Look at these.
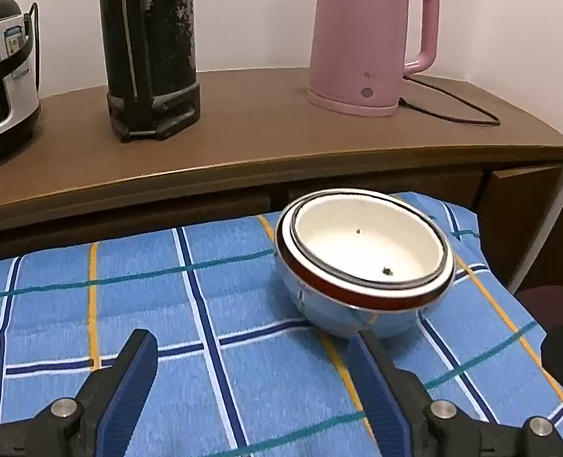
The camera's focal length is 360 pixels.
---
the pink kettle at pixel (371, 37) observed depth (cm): 42.3
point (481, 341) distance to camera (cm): 24.5
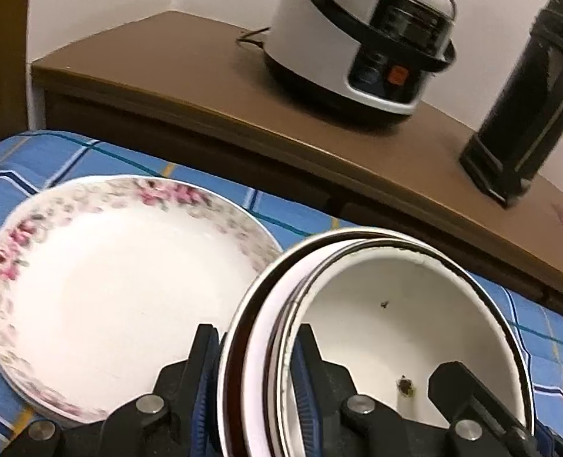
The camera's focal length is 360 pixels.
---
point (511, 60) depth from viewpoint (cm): 56.7
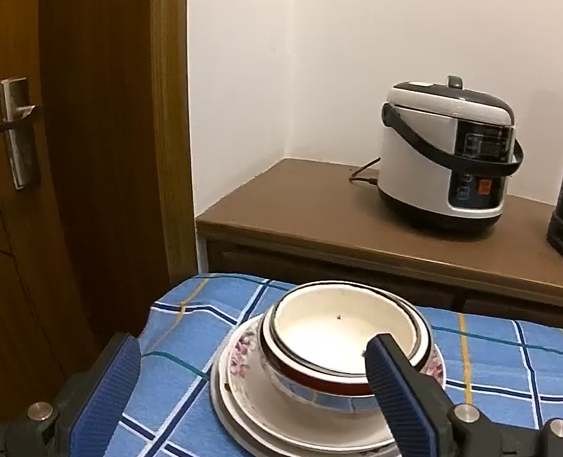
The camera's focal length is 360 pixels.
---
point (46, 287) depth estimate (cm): 46.9
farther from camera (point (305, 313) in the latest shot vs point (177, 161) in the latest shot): point (177, 161) in the latest shot
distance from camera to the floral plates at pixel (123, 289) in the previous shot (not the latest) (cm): 20.7
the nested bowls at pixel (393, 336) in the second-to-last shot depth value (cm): 14.4
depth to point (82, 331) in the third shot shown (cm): 55.5
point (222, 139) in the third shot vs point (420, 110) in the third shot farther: point (222, 139) in the third shot
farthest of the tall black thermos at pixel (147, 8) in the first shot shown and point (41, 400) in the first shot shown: tall black thermos at pixel (147, 8) in the first shot shown
